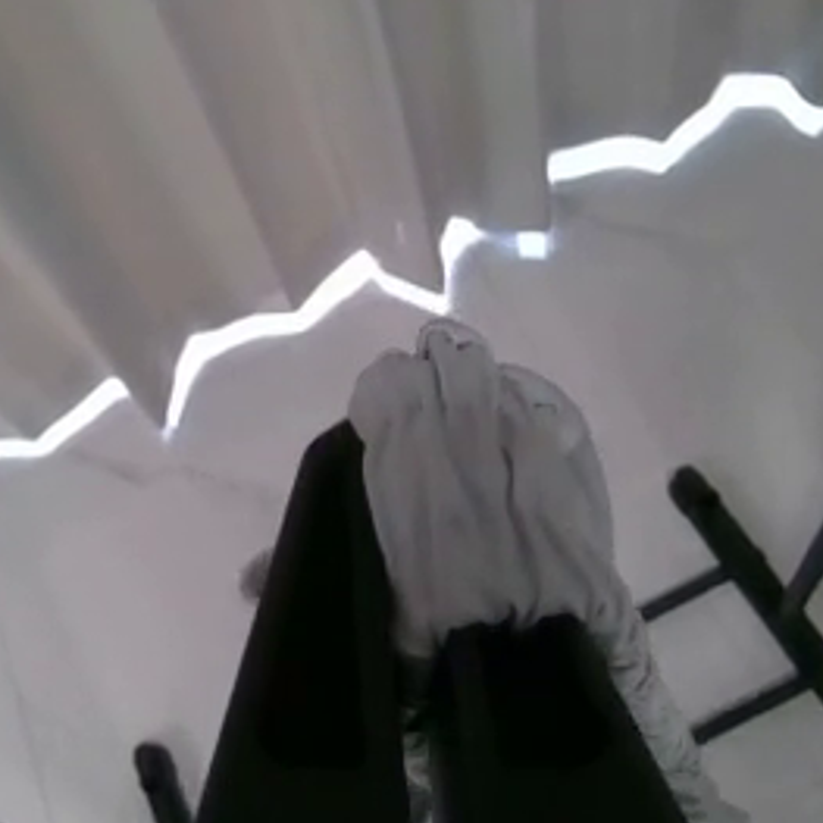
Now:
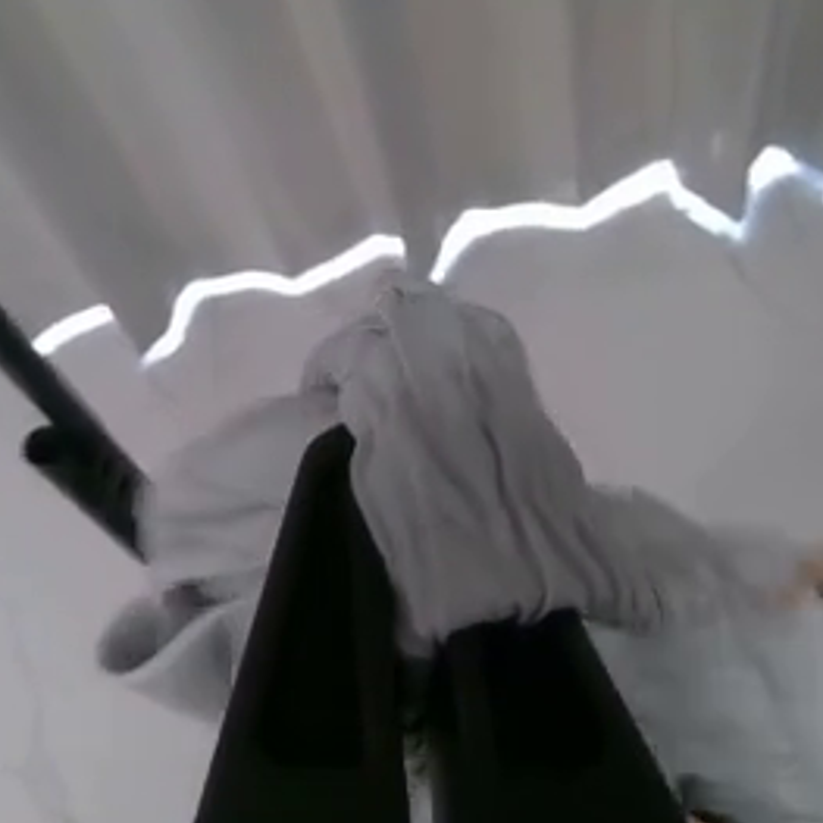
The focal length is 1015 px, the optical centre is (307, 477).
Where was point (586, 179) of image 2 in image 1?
[293, 285]
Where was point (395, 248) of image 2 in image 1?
[123, 391]
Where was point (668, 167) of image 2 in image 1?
[365, 256]
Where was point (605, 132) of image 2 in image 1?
[295, 238]
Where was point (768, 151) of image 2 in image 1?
[452, 223]
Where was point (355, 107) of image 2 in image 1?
[40, 276]
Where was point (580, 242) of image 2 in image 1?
[306, 343]
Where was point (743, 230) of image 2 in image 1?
[447, 301]
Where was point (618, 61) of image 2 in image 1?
[285, 176]
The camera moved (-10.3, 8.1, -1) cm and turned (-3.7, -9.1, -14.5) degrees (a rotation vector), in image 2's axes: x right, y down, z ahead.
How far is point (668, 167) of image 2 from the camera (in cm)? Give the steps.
Same point in image 1: (365, 256)
Lens distortion: small
With the camera's turn undone = (365, 256) rotated by (3.7, 9.1, 14.5) degrees = (595, 223)
Shift in x = 595 - 668 = -73 px
Pixels from centre = 595 - 307 = 288 px
Depth = (focal length * move right - pixels from centre * move ahead) / shift = (1015 * (-10.3) - 288 * (-1)) / (-73) = (-10454.5 - (-288)) / (-73) = -10166.5 / (-73) = 139.3 cm
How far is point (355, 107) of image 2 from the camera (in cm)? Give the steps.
Same point in image 1: (40, 276)
Lens distortion: small
With the camera's turn undone = (40, 276) rotated by (3.7, 9.1, 14.5) degrees = (268, 173)
Shift in x = 268 - 355 = -87 px
Pixels from centre = 268 - 307 = -39 px
Depth = (focal length * move right - pixels from centre * move ahead) / shift = (1015 * (-10.3) - (-39) * (-1)) / (-87) = (-10454.5 - 39) / (-87) = -10493.5 / (-87) = 120.6 cm
